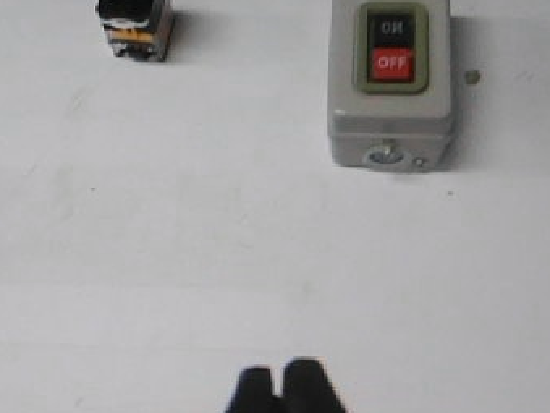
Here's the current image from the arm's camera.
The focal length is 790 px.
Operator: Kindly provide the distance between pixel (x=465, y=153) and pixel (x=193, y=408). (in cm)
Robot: distance from pixel (x=465, y=153) to pixel (x=193, y=408) is roughly 19 centimeters
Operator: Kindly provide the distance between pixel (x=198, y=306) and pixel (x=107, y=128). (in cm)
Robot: distance from pixel (x=198, y=306) to pixel (x=107, y=128) is roughly 11 centimeters
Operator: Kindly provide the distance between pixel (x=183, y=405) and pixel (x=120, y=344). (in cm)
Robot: distance from pixel (x=183, y=405) to pixel (x=120, y=344) is roughly 4 centimeters
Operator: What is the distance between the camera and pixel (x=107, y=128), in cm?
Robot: The scene depth at pixel (x=107, y=128) is 43 centimeters.
